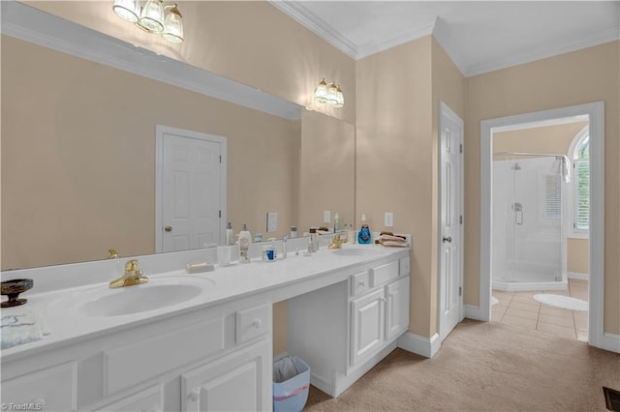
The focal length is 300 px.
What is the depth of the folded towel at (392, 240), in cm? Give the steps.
Opposite edges: (375, 240), (409, 245)
Actual size ≈ 28.5 cm
Apparent size = √((409 - 375)² + (245 - 240)²) = 34 px
Depth = focal length × actual size / apparent size = 300 × 28.5 / 34 = 251.5 cm
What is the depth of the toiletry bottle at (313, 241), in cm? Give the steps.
Opposite edges: (313, 227), (313, 252)
Actual size ≈ 18.8 cm
Apparent size = 252 - 227 = 25 px
Depth = focal length × actual size / apparent size = 300 × 18.8 / 25 = 225.6 cm
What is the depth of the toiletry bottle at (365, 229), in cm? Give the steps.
Opposite edges: (364, 214), (364, 244)
Actual size ≈ 26.8 cm
Apparent size = 244 - 214 = 30 px
Depth = focal length × actual size / apparent size = 300 × 26.8 / 30 = 268.0 cm
